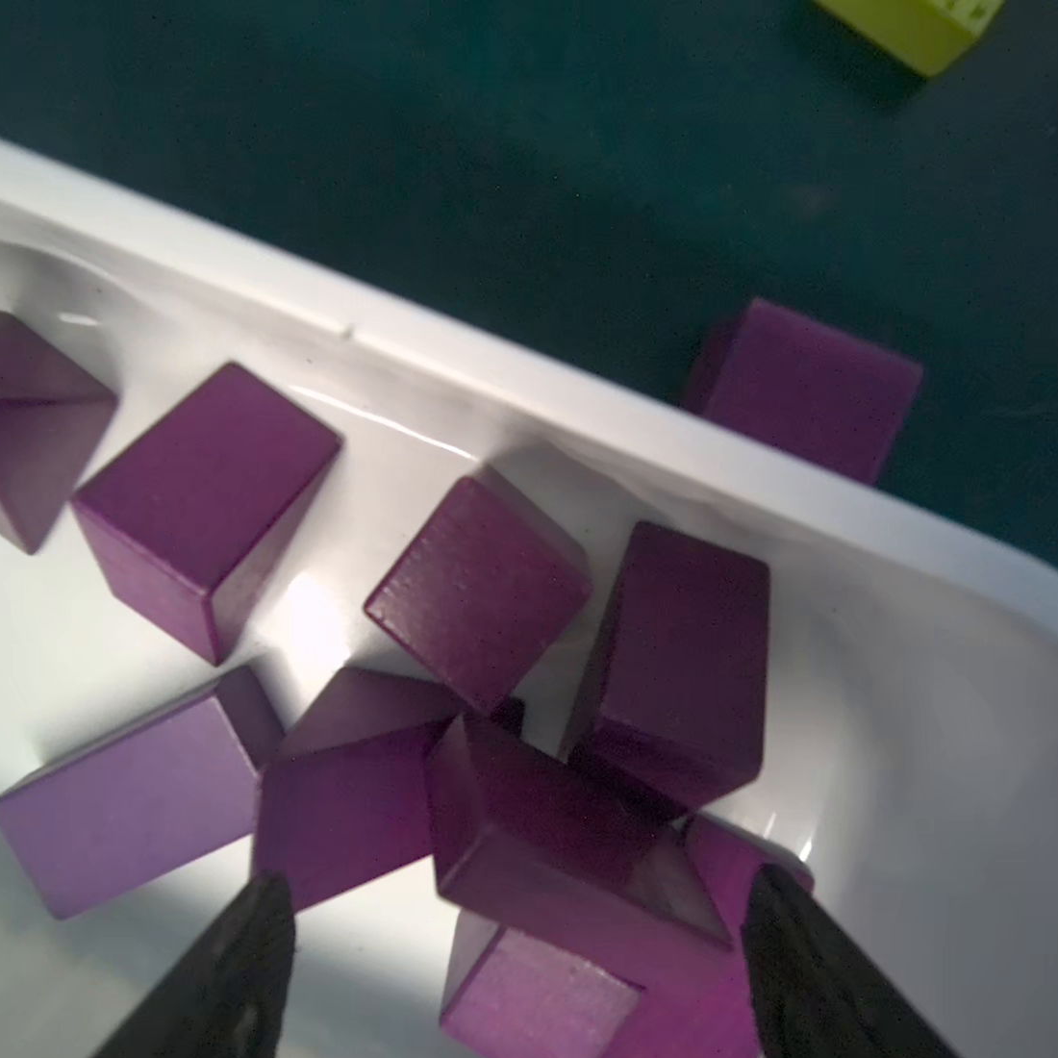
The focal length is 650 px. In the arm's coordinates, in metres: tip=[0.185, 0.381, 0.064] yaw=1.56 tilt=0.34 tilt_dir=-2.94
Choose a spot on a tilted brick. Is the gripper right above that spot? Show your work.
Tilted brick: pixel (579, 842)
Spot straight below the gripper: (507, 900)
Gap right in the image: about 0.011 m
Gap up in the image: about 0.005 m
Image right, in the arm's axes = (cos(yaw), sin(yaw)) = (cos(1.56), sin(1.56)) = (0.011, 1.000)
Image up, in the arm's axes = (-sin(yaw), cos(yaw)) = (-1.000, 0.011)
Move = gap right * image right + gap up * image up = 0.011 * (0.011, 1.000) + 0.005 * (-1.000, 0.011) = (-0.005, 0.011) m
Goal = tip + move = (0.185, 0.381) + (-0.005, 0.011) = (0.180, 0.392) m
Distance to move = sqrt((-0.005)^2 + 0.011^2) = 0.012 m
Lined up (within 0.02 m)? 0.012 < 0.02, so yes
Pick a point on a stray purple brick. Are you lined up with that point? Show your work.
Stray purple brick: pixel (807, 390)
Spot straight below the gripper: (507, 900)
Gap right in the image: about 0.046 m
Gap up in the image: about 0.074 m
Image right, in the arm's axes = (cos(yaw), sin(yaw)) = (cos(1.56), sin(1.56)) = (0.011, 1.000)
Image up, in the arm's axes = (-sin(yaw), cos(yaw)) = (-1.000, 0.011)
Move = gap right * image right + gap up * image up = 0.046 * (0.011, 1.000) + 0.074 * (-1.000, 0.011) = (-0.073, 0.047) m
Goal = tip + move = (0.185, 0.381) + (-0.073, 0.047) = (0.112, 0.428) m
Distance to move = sqrt((-0.073)^2 + 0.047^2) = 0.087 m
Lined up (within 0.02 m)? 0.087 >= 0.02, so no
